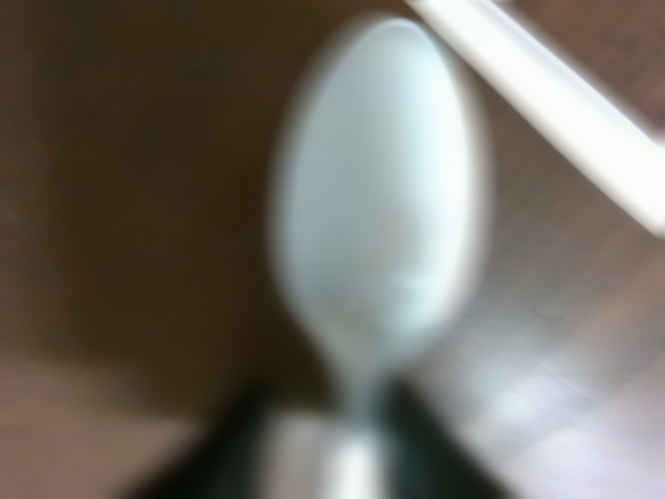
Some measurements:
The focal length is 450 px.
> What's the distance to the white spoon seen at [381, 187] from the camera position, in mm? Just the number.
81
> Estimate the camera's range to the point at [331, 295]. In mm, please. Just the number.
87
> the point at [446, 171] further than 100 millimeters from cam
nope
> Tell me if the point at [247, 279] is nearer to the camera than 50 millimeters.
nope
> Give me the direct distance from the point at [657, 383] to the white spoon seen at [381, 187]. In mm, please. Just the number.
73
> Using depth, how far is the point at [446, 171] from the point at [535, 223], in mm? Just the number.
22
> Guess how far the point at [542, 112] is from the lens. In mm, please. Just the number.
82
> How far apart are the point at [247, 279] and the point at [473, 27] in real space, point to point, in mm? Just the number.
63
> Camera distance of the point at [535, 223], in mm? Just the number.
87
